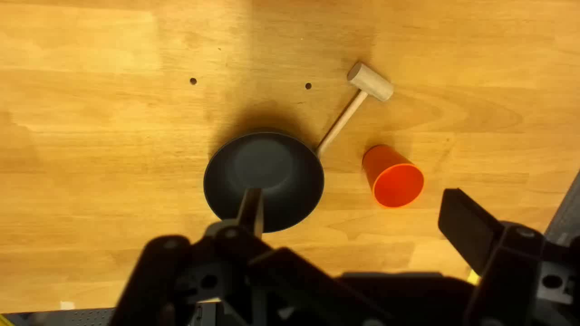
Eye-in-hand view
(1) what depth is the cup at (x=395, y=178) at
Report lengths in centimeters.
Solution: Approximately 55cm.
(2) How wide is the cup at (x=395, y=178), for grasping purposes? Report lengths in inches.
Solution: Probably around 4in.
